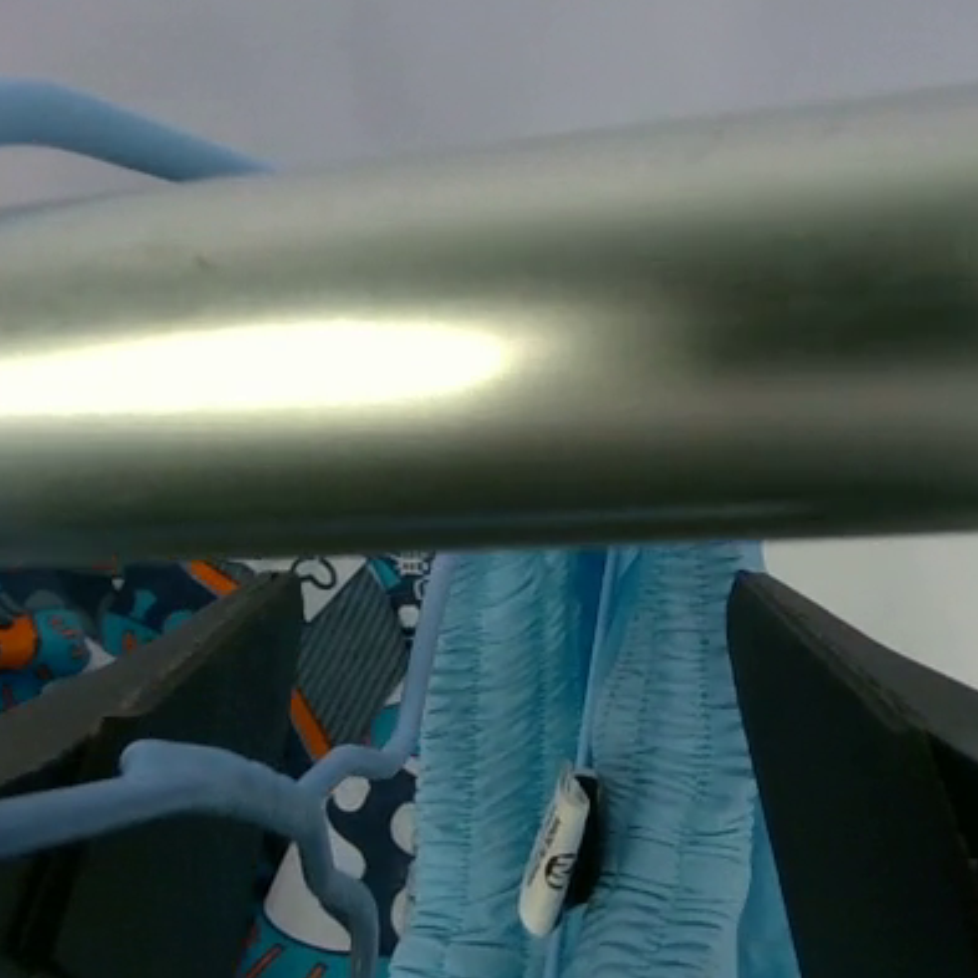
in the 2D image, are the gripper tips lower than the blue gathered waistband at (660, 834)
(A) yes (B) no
B
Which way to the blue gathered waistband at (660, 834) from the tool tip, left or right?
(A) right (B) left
A
